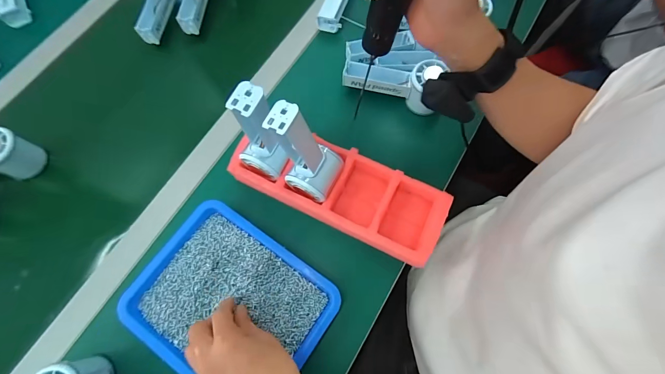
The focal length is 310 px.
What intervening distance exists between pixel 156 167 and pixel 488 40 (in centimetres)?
61.4

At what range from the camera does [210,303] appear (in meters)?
0.38

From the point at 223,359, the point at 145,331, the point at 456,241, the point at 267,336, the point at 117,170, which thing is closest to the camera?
the point at 223,359

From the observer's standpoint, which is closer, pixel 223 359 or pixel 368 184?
pixel 223 359

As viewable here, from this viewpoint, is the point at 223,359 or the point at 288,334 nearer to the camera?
the point at 223,359

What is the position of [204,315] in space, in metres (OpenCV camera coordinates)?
(-0.153, 0.154, 0.371)

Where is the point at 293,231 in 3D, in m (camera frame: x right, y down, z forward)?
(-0.054, 0.062, 0.432)

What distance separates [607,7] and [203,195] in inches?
33.36

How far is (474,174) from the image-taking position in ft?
1.78

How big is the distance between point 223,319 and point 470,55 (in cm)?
34.9

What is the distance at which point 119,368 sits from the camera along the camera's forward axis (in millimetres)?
375

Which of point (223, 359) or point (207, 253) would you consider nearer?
point (223, 359)

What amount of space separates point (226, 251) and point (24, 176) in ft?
1.08

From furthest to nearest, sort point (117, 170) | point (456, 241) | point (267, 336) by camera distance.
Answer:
point (117, 170) > point (456, 241) > point (267, 336)

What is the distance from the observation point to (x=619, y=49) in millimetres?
540

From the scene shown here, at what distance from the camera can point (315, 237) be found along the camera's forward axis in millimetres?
434

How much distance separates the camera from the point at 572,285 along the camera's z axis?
182 millimetres

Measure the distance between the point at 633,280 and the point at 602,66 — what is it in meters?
0.63

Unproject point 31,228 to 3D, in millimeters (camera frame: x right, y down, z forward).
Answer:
(-479, 66, 492)

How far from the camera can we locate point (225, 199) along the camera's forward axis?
16.71 inches

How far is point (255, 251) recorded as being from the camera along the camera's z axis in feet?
1.26

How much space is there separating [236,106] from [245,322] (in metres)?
0.23

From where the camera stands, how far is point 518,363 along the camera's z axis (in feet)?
0.68
